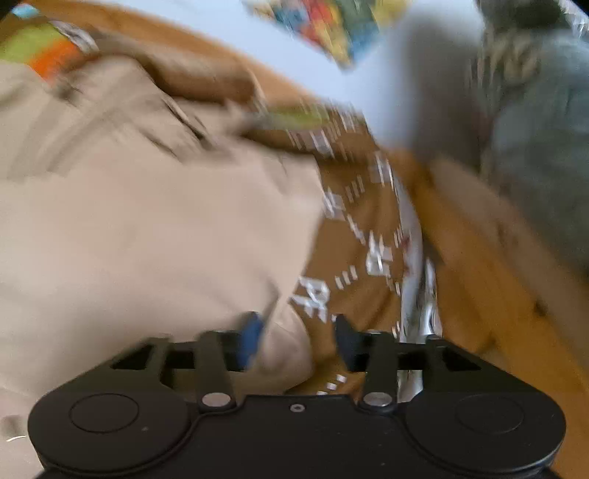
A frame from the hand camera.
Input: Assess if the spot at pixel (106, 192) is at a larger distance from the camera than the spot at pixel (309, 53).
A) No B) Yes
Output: A) No
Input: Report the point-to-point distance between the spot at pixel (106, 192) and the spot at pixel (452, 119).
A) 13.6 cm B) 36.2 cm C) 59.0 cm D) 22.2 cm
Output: C) 59.0 cm
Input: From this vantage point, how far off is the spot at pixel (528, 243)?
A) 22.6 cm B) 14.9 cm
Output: A) 22.6 cm
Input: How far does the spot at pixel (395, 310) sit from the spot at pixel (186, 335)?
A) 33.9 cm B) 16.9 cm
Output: B) 16.9 cm
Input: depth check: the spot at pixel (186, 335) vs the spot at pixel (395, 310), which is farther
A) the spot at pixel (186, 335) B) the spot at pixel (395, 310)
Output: B) the spot at pixel (395, 310)
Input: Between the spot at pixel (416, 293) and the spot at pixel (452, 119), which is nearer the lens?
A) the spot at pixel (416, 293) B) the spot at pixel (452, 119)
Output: A) the spot at pixel (416, 293)
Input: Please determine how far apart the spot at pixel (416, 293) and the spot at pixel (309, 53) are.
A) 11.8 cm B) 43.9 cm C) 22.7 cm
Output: B) 43.9 cm
